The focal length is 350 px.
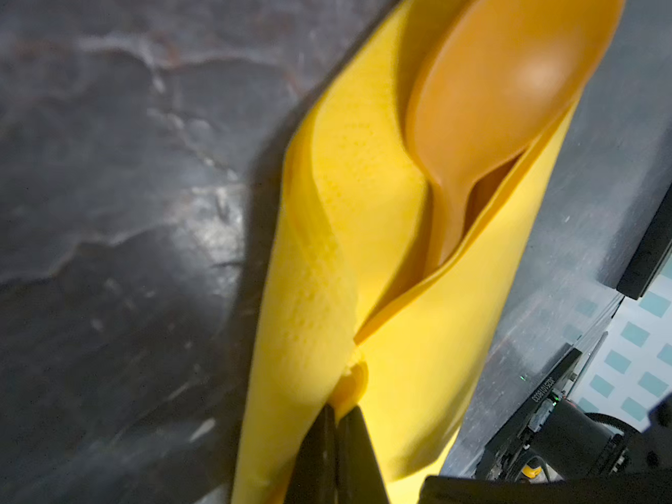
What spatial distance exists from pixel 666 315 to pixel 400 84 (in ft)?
2.237

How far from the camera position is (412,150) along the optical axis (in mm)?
67

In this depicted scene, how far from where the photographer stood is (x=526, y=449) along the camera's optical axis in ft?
1.239

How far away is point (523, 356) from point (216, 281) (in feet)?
0.836

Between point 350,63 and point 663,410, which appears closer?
point 350,63

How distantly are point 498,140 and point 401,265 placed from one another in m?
0.033

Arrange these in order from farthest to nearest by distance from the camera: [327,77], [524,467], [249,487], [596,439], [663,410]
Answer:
[524,467] > [596,439] > [663,410] > [249,487] > [327,77]

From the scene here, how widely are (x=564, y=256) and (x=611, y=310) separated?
1.396 ft

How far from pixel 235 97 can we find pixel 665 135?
31.3cm

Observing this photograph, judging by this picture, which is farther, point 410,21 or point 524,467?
point 524,467

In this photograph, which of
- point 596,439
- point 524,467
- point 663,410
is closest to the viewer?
point 663,410

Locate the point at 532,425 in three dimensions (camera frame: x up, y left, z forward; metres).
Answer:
(-0.164, -0.200, 0.363)

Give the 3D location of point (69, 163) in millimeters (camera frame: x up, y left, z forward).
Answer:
(10, 31, 39)

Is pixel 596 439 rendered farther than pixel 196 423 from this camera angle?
Yes

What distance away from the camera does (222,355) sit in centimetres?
6.7

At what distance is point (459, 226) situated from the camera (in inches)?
3.25

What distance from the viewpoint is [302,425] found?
0.079m

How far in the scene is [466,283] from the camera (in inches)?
3.74

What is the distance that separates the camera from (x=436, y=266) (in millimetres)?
87

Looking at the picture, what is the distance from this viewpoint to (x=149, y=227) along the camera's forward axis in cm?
4.8

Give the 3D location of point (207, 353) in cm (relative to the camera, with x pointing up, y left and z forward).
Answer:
(-1.7, 2.4, 6.5)

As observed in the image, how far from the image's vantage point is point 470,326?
0.108 m

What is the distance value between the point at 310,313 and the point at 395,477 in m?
0.095
